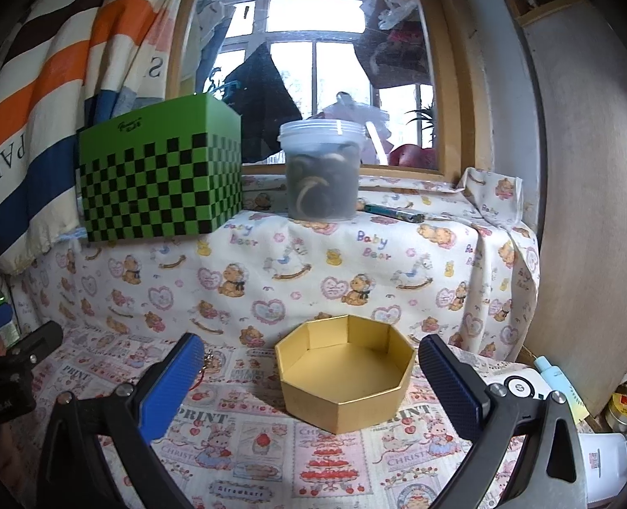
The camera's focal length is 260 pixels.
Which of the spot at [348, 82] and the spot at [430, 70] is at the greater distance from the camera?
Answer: The spot at [348, 82].
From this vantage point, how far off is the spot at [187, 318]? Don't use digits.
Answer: Twenty-seven centimetres.
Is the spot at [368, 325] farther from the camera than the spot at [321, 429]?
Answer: Yes.
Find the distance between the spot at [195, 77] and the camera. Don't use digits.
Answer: Fifty-three centimetres.
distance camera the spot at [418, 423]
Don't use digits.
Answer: Sixteen centimetres.
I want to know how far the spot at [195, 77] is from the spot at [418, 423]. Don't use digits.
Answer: Eighty-six centimetres.
